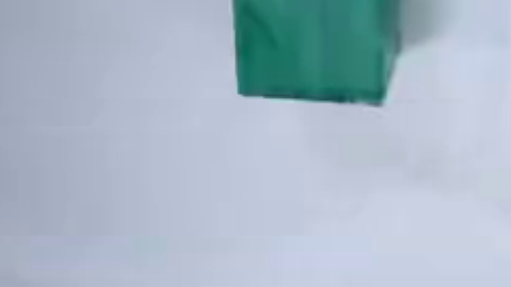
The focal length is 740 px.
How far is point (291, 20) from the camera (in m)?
0.09
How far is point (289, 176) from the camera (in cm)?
13.0
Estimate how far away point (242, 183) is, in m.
0.13
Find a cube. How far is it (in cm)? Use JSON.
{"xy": [317, 13], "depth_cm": 9.3}
